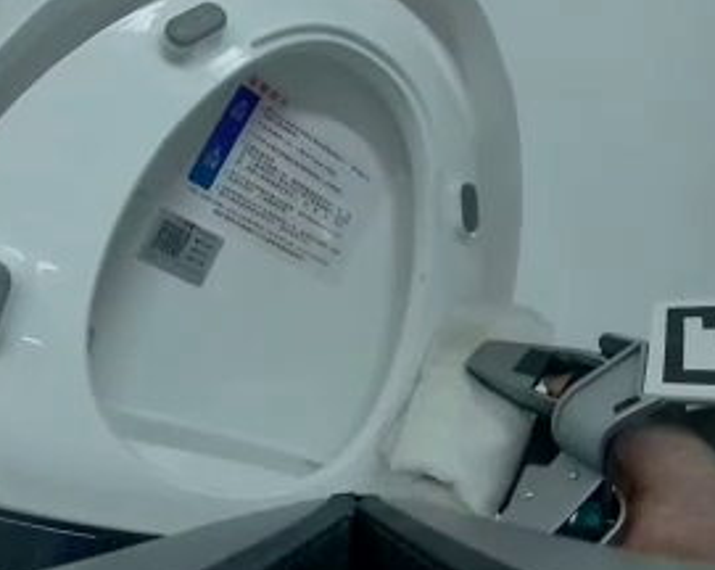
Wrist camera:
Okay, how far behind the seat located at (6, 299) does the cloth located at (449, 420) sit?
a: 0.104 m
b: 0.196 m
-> a
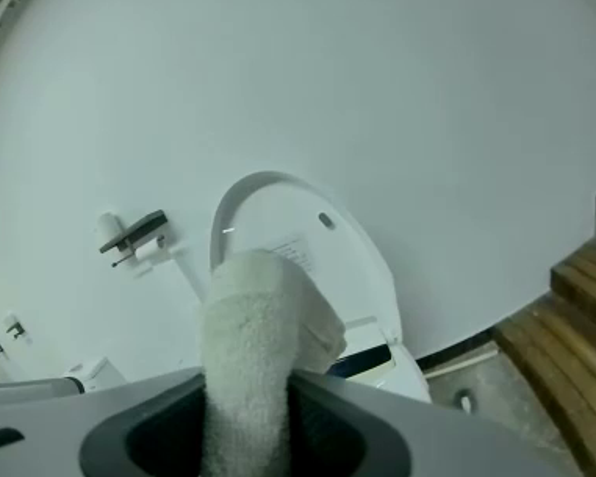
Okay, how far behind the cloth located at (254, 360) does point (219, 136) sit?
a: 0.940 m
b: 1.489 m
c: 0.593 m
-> c
